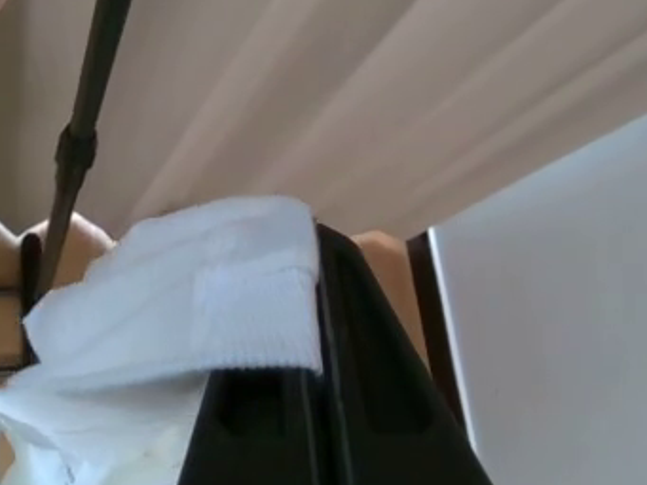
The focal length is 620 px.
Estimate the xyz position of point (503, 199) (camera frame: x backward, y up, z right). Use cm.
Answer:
(-142.0, 9.4, 39.7)

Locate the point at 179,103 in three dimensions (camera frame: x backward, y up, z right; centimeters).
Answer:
(-82.8, 19.1, -19.9)

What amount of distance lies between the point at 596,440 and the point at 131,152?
1.036m

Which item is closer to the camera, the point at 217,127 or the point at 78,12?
the point at 78,12

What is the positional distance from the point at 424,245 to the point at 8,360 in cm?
104.7

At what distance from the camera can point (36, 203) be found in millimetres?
1034

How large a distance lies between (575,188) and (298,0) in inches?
31.22

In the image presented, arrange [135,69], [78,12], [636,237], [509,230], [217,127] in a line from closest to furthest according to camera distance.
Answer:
[78,12], [135,69], [217,127], [636,237], [509,230]

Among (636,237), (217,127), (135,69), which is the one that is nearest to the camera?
(135,69)

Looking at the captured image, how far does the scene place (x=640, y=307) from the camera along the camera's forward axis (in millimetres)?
1166

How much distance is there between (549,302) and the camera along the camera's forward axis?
1.327 m

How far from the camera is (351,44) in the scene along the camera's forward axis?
2.590 ft

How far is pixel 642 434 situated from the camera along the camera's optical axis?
3.812 feet

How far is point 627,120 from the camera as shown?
1141 millimetres

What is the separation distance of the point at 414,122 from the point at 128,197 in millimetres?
530

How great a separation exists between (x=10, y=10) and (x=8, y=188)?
437mm

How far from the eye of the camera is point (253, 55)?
2.530 feet

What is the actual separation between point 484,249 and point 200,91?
88.5 centimetres

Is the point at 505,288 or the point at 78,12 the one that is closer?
the point at 78,12

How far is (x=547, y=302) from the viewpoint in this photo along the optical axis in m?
1.332

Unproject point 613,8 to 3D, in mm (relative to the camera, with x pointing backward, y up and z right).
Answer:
(-832, 298, 366)

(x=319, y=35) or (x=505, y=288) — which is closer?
(x=319, y=35)

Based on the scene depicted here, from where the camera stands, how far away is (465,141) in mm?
1124
